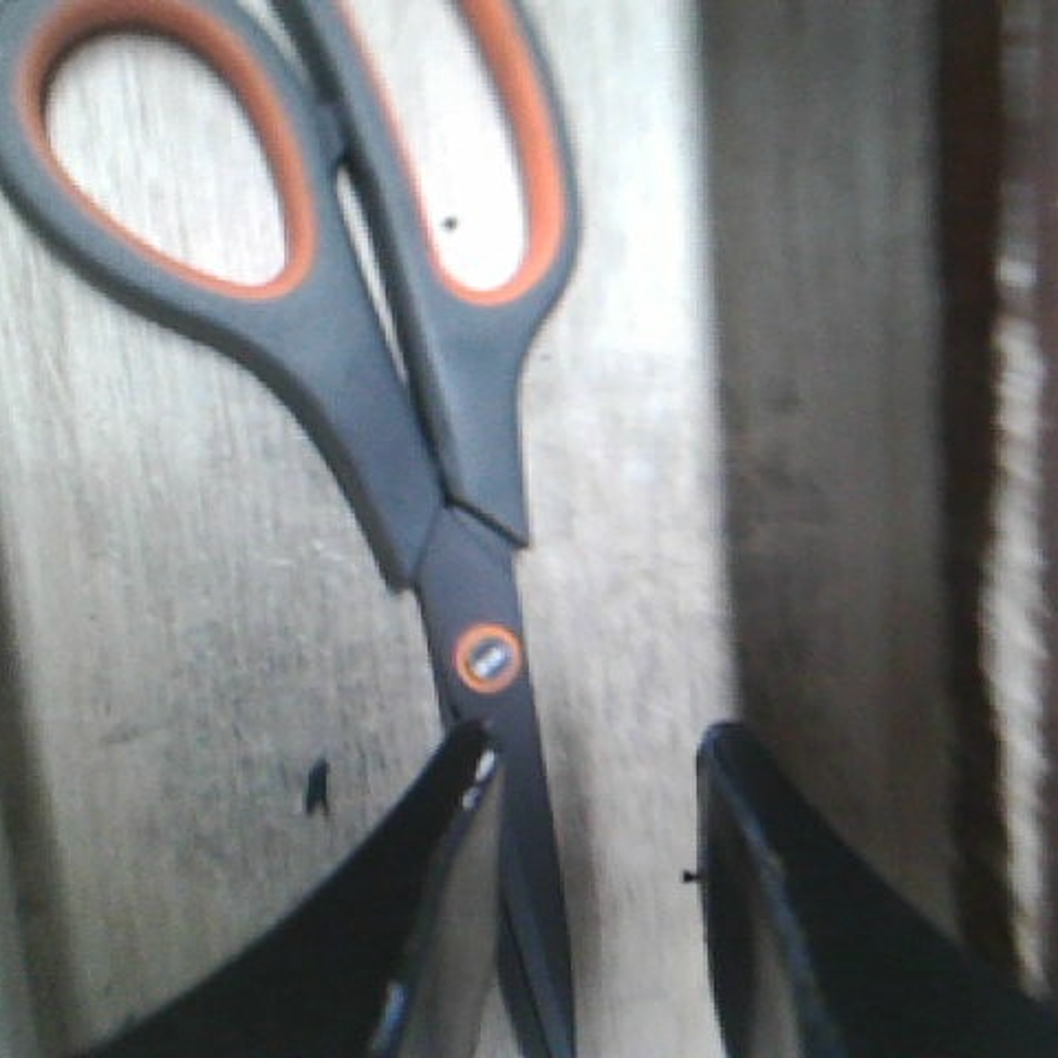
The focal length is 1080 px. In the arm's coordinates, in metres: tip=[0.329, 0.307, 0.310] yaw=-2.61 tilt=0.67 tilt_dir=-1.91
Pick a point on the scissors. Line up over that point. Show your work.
Scissors: at (422, 450)
Going straight down, the gripper lands at: (431, 733)
Gap right in the picture ~ -0.002 m
Gap up in the picture ~ 0.043 m
Picture right, in the arm's axes = (cos(yaw), sin(yaw)) = (cos(-2.61), sin(-2.61)) = (-0.862, -0.507)
Picture up, in the arm's axes = (-sin(yaw), cos(yaw)) = (0.507, -0.862)
Move = gap right * picture right + gap up * picture up = -0.002 * (-0.862, -0.507) + 0.043 * (0.507, -0.862) = (0.024, -0.036) m
Goal = tip + move = (0.329, 0.307) + (0.024, -0.036) = (0.353, 0.271) m
Distance to move = sqrt(0.024**2 + (-0.036)**2) = 0.043 m
Lined up to begin with (within 0.02 m)? 0.043 >= 0.02, so no
